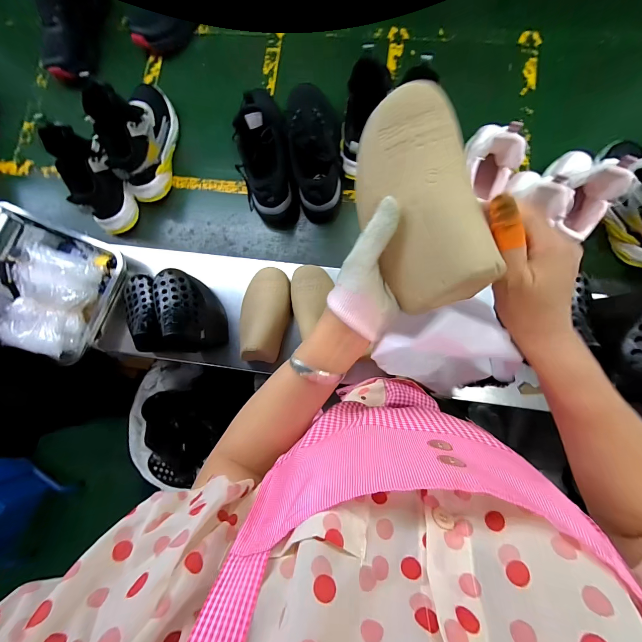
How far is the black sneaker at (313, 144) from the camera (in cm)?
61.8
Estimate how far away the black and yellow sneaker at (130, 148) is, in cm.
62.5
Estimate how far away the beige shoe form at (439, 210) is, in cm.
25.5
